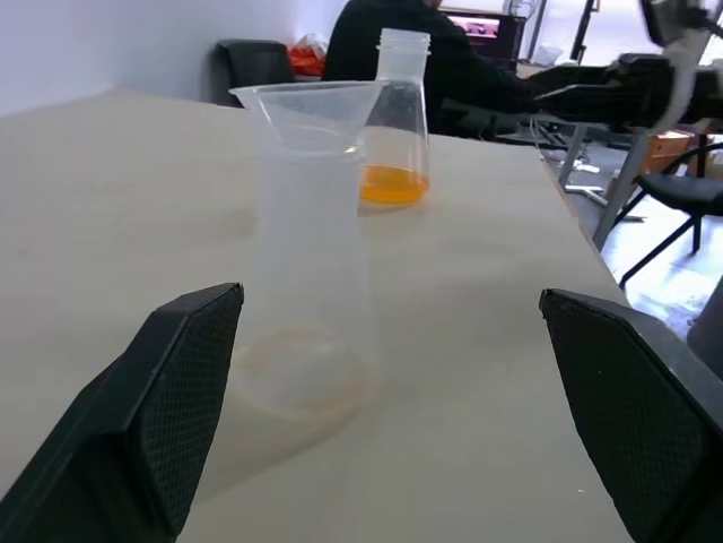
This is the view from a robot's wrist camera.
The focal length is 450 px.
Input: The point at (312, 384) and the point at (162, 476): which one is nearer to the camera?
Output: point at (162, 476)
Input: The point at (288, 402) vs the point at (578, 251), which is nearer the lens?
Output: point at (288, 402)
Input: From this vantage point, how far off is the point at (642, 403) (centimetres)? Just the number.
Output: 6.7
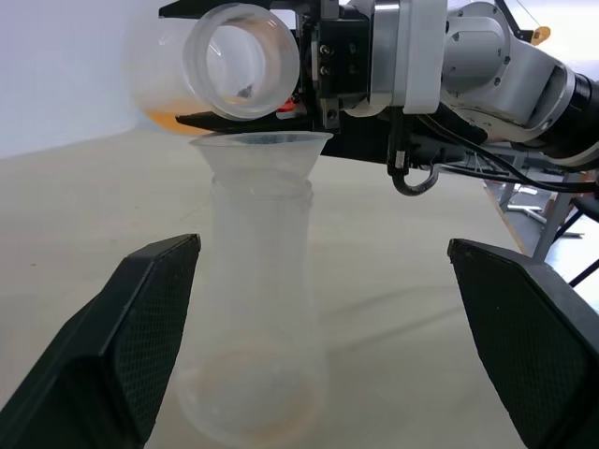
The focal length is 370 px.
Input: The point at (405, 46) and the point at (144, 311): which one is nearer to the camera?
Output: point at (144, 311)
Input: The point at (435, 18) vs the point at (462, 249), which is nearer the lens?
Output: point at (462, 249)
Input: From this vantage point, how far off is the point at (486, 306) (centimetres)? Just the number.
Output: 8.2
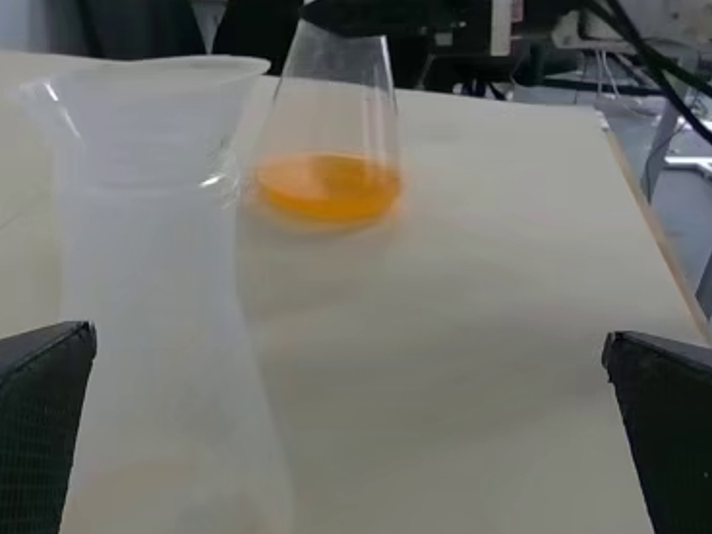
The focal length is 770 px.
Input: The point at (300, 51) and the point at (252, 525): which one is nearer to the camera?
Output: point at (252, 525)
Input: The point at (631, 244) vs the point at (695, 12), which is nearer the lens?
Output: point at (695, 12)
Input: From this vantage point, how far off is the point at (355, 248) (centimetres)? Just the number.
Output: 43.8
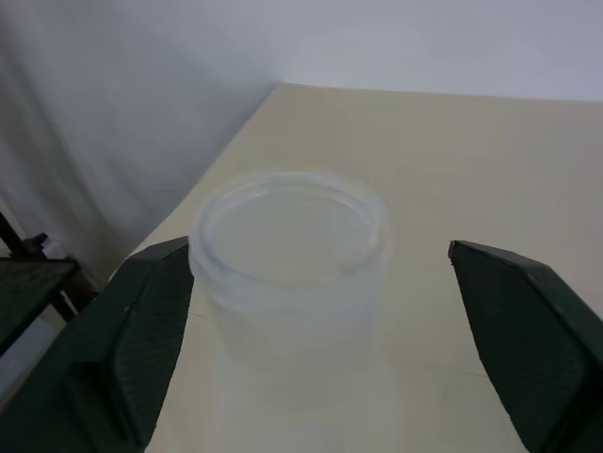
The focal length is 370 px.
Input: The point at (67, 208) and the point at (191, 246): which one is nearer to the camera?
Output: point at (191, 246)
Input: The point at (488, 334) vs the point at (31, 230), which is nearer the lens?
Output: point at (488, 334)
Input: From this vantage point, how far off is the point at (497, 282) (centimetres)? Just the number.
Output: 8.0
